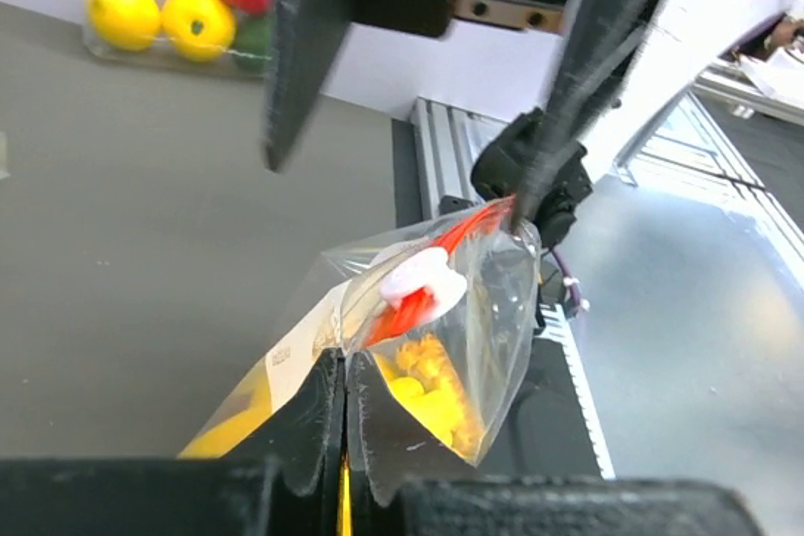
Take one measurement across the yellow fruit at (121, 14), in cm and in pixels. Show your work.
Real size: about 7.1 cm
Edges: (87, 14), (159, 14)
Size in the image = 159 - 87 = 72 px
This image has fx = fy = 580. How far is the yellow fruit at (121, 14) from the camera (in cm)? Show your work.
Depth = focal length * real size / size in the image = 580 * 7.1 / 72 = 57.2 cm
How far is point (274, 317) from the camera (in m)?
0.449
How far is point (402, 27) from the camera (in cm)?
21.5
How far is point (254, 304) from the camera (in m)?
0.451
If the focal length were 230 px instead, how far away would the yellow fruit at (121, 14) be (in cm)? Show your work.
Depth = focal length * real size / size in the image = 230 * 7.1 / 72 = 22.7 cm
